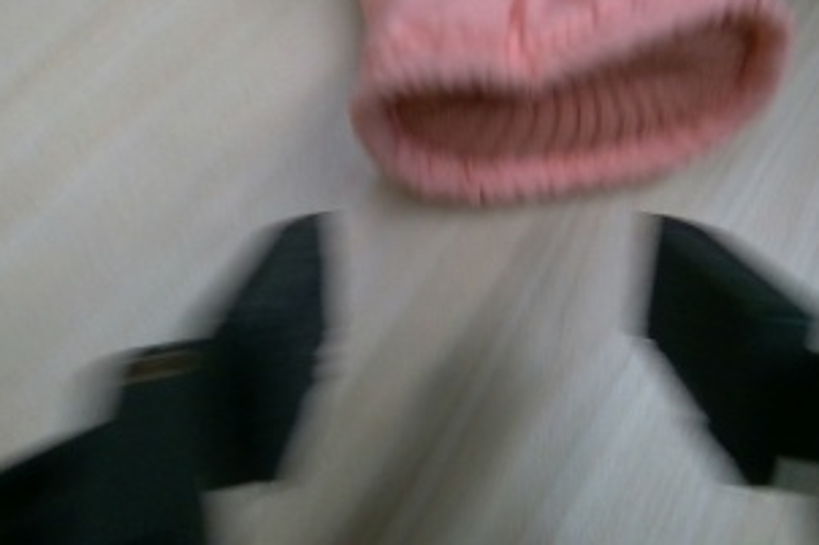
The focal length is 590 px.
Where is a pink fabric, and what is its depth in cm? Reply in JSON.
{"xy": [578, 36], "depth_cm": 12.6}
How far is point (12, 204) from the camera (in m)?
0.14
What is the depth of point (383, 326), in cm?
13.4
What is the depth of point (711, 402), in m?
0.07
